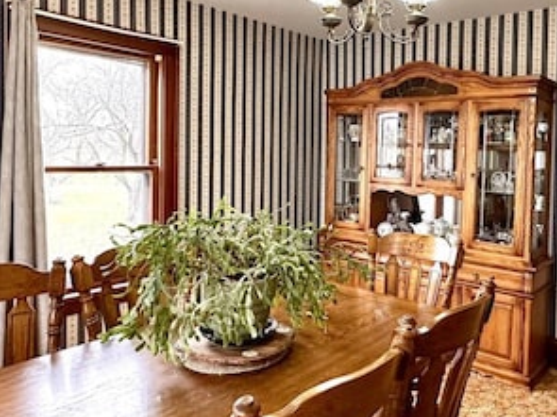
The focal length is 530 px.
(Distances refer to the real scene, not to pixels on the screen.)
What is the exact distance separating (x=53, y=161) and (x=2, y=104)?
444 mm

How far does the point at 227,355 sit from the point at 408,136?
2.38 metres

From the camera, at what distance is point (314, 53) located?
4.40 m

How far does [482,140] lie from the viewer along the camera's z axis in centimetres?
321

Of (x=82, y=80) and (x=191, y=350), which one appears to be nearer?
(x=191, y=350)

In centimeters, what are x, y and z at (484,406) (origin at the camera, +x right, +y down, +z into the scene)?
(115, 108, 288)

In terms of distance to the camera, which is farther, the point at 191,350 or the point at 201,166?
the point at 201,166

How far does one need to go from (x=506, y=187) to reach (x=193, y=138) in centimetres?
209

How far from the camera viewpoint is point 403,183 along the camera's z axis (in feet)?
11.8

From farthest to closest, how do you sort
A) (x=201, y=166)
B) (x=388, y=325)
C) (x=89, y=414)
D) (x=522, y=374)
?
(x=201, y=166), (x=522, y=374), (x=388, y=325), (x=89, y=414)

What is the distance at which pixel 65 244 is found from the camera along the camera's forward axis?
3281 mm

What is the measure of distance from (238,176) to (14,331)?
87.4 inches

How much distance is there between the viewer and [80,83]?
3224 mm

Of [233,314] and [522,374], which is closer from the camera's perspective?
[233,314]

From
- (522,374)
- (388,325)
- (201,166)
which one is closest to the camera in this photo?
(388,325)

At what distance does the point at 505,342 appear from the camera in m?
3.17

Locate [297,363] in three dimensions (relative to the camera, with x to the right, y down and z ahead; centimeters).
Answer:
(7, 47, 166)

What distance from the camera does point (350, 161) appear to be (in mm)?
3971

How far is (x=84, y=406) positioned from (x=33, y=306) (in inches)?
33.1

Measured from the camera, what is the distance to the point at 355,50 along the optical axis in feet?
14.0

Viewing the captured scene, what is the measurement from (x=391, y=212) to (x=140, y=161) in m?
1.81

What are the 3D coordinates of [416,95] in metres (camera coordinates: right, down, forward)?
(0.95, -0.78, 3.47)

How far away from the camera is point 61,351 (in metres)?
1.83
